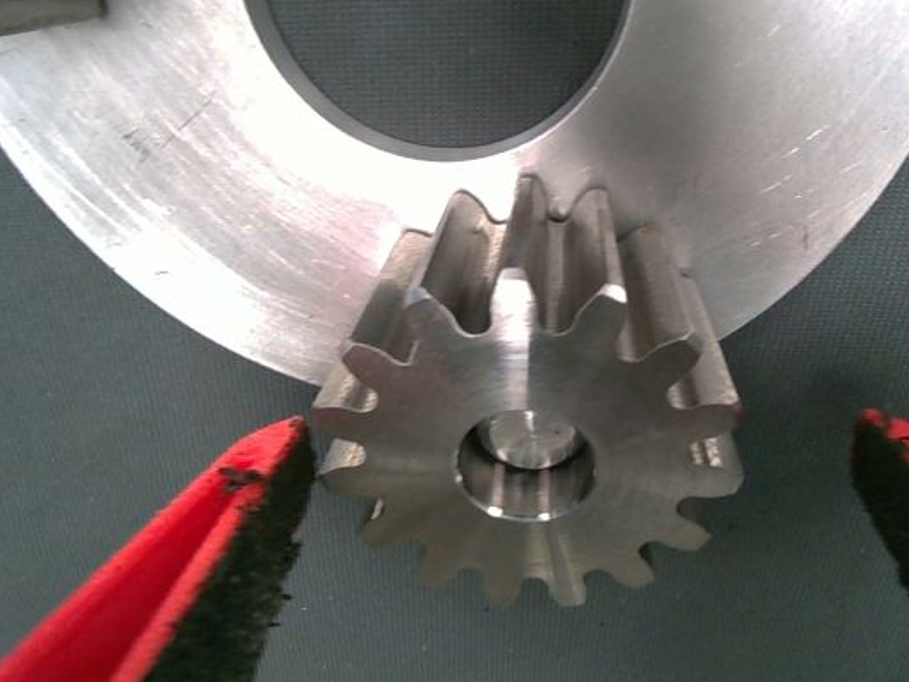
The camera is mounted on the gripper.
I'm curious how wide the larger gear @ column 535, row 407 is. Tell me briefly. A gripper closing on the larger gear @ column 535, row 407 needs an opening of about 5cm.
